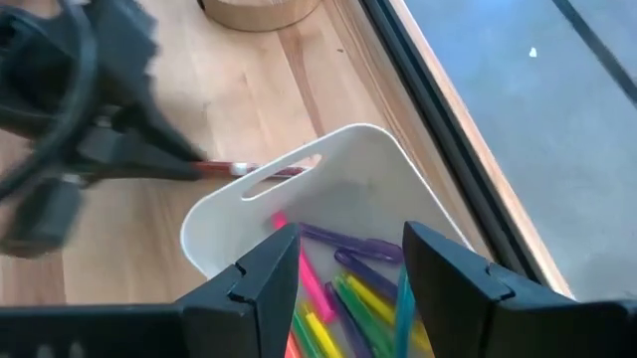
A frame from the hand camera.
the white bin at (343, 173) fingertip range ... 151 millimeters
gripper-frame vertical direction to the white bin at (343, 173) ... down
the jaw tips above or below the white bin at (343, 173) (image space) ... below
